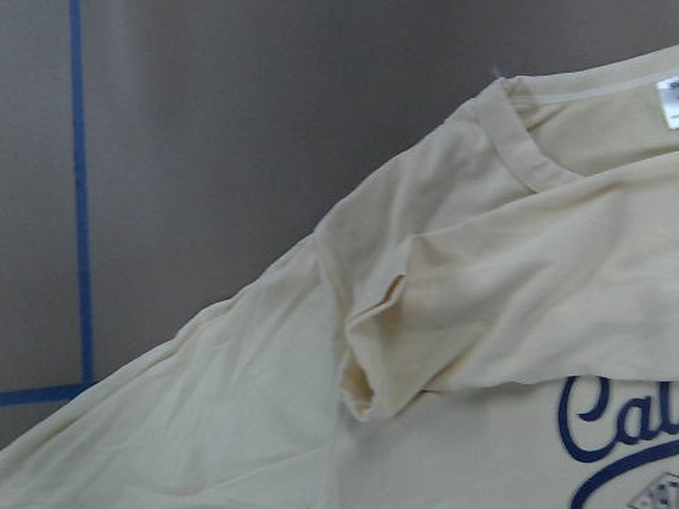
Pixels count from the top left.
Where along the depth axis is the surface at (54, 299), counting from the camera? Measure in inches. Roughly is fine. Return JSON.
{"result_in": 18}

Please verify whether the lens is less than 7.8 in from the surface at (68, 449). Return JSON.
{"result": false}

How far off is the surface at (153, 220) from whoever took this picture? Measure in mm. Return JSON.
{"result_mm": 432}

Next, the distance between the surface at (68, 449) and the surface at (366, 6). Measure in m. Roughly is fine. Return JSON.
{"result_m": 0.34}

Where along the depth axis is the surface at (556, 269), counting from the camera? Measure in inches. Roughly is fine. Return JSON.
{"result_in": 13}

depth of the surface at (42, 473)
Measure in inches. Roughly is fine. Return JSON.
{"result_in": 17}

